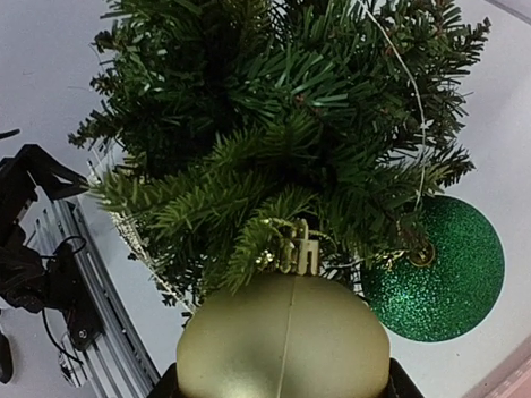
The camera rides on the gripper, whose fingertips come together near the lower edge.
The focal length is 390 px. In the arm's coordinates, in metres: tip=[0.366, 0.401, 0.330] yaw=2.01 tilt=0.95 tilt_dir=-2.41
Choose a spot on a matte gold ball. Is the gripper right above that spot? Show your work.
Matte gold ball: pixel (283, 360)
Where the gripper would land: (284, 383)
Error right in the image ≈ 0.012 m
Error up in the image ≈ 0.007 m
Image right, in the arm's axes = (cos(yaw), sin(yaw)) = (cos(2.01), sin(2.01)) = (-0.425, 0.905)
Image up, in the arm's axes = (-sin(yaw), cos(yaw)) = (-0.905, -0.425)
Move = error right · image right + error up · image up = 0.012 · (-0.425, 0.905) + 0.007 · (-0.905, -0.425) = (-0.011, 0.008) m
New position = tip + move = (0.366, 0.401) + (-0.011, 0.008) = (0.355, 0.409) m
Distance to move = √((-0.011)² + 0.008²) = 0.014 m
Lined up (within 0.02 m)? 0.014 < 0.02, so yes
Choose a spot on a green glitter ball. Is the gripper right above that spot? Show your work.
Green glitter ball: pixel (431, 303)
Where the gripper would land: (284, 383)
Error right in the image ≈ 0.037 m
Error up in the image ≈ 0.026 m
Image right, in the arm's axes = (cos(yaw), sin(yaw)) = (cos(2.01), sin(2.01)) = (-0.425, 0.905)
Image up, in the arm's axes = (-sin(yaw), cos(yaw)) = (-0.905, -0.425)
Move = error right · image right + error up · image up = 0.037 · (-0.425, 0.905) + 0.026 · (-0.905, -0.425) = (-0.039, 0.022) m
New position = tip + move = (0.366, 0.401) + (-0.039, 0.022) = (0.327, 0.423) m
Distance to move = √((-0.039)² + 0.022²) = 0.045 m
Lined up (within 0.02 m)? 0.045 ≥ 0.02, so no
